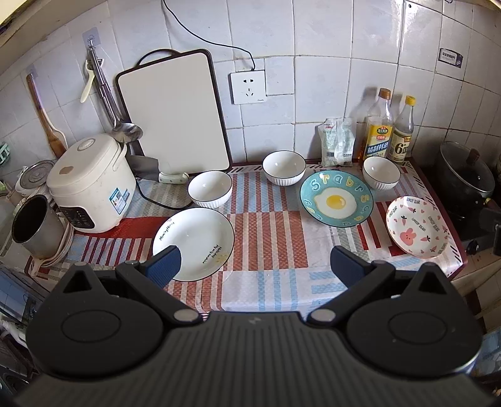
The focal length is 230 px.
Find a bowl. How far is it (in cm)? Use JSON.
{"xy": [284, 167], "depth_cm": 66.9}
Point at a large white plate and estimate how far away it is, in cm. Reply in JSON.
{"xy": [202, 234], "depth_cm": 56.7}
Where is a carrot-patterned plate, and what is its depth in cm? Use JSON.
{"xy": [416, 226], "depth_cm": 51.5}
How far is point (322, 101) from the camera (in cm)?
58.8
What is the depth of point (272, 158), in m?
0.662
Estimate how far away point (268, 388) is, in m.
0.037
